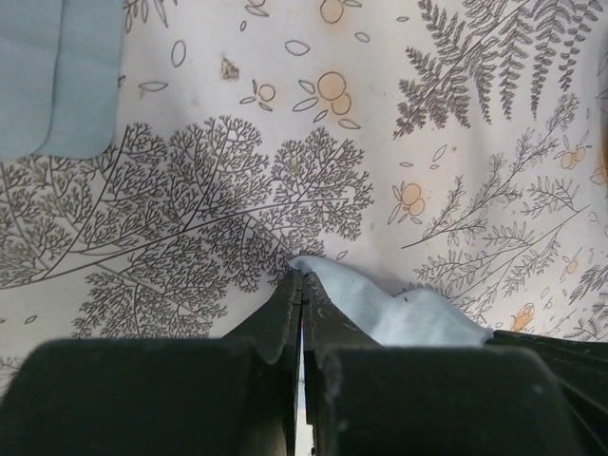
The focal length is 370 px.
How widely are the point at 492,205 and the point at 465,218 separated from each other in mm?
18

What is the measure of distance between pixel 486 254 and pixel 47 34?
20.3cm

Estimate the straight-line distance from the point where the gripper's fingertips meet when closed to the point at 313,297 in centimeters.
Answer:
3.5

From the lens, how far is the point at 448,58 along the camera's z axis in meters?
0.149

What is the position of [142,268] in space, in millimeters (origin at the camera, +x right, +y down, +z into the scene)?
(-56, 13, 126)

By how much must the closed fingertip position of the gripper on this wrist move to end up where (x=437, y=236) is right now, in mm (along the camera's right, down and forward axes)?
(66, -17, 29)

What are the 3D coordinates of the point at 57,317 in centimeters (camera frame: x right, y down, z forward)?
(-8.1, 2.8, 12.0)

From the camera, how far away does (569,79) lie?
0.181m

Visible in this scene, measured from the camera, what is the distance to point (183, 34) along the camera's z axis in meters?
0.109

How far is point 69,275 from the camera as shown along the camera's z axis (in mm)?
118

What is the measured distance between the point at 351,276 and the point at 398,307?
3.2 cm

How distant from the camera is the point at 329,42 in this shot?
12.8 cm

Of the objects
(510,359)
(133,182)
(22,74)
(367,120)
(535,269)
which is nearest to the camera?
(510,359)

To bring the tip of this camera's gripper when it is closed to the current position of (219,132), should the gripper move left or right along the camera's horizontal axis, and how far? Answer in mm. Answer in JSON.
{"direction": "left", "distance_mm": 26}

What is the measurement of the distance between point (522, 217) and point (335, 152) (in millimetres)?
124

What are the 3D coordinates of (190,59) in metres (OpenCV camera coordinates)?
(-0.035, -0.052, 0.112)

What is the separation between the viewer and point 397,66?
14.1cm

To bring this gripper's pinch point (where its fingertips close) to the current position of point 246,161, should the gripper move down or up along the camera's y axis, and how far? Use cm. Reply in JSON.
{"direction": "up", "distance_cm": 4.4}

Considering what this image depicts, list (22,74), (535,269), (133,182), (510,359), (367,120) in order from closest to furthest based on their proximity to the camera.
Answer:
(510,359) < (22,74) < (133,182) < (367,120) < (535,269)

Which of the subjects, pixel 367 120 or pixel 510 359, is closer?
pixel 510 359

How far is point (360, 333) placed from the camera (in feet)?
0.282

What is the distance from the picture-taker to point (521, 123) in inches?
6.97

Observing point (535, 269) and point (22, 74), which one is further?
point (535, 269)

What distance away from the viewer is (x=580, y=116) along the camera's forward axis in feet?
0.634

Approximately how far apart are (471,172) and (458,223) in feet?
0.083

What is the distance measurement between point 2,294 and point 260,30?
0.114 meters

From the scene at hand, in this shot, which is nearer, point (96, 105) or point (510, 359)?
point (510, 359)
